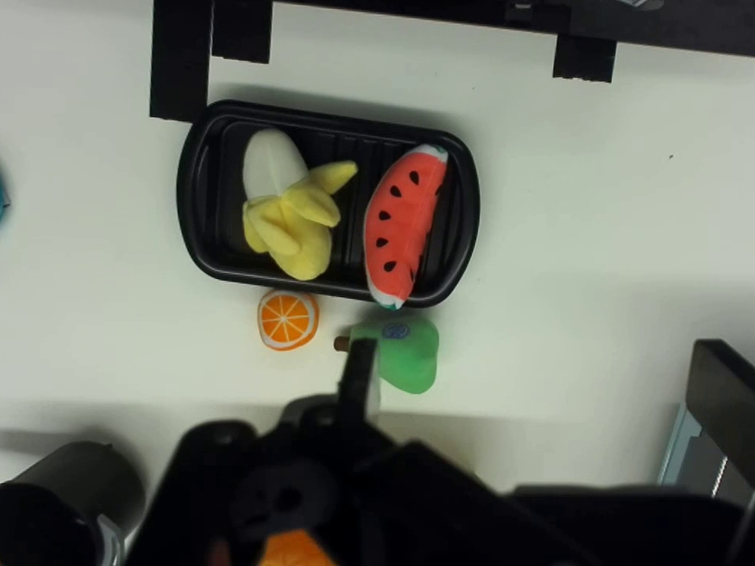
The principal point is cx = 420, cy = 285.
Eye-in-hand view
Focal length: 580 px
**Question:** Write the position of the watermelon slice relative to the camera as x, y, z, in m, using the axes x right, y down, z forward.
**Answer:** (-0.013, -0.049, 0.468)

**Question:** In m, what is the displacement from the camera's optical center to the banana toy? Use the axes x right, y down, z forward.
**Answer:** (-0.108, -0.059, 0.467)

